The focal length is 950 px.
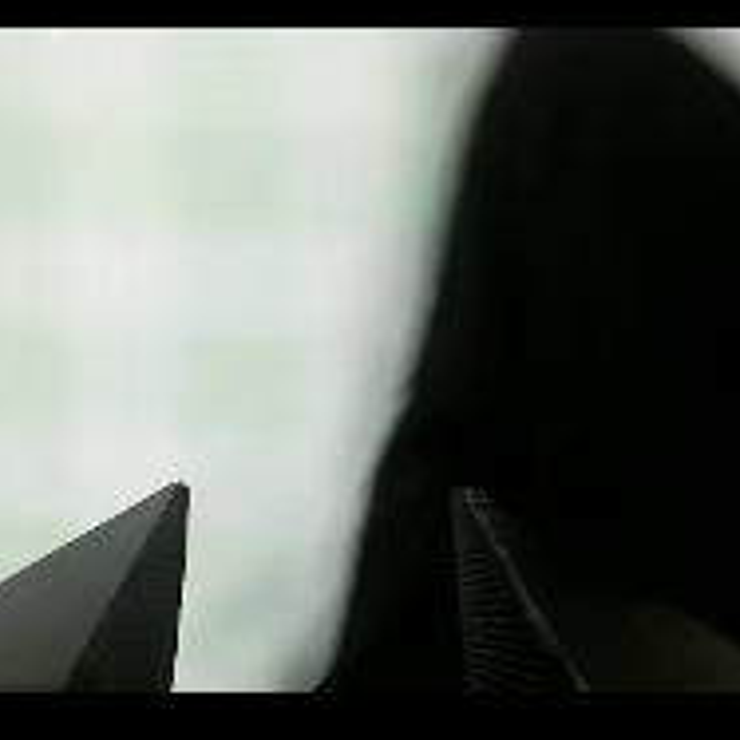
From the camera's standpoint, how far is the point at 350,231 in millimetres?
340

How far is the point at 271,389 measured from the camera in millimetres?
343

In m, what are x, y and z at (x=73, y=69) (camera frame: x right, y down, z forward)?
(-0.100, -0.102, 0.319)

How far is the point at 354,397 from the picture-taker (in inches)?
13.64

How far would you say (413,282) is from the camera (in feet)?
1.127

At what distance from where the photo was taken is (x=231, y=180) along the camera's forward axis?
33.3 centimetres

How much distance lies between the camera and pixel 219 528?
0.347 meters

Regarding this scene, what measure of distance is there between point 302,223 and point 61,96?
9.2cm

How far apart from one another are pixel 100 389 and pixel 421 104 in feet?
0.499

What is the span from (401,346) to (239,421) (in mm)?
65

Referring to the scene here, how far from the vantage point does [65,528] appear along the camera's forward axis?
0.338 m

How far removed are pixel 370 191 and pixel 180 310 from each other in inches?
3.14

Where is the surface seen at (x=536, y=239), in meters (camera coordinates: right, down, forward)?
(0.058, -0.046, 0.335)

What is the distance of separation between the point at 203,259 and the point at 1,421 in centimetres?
9.2

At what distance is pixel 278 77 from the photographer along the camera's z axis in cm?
33.0

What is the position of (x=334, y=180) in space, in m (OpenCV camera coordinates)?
(-0.013, -0.067, 0.337)

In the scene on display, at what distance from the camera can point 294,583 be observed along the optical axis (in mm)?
353

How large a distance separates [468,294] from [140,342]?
0.118m
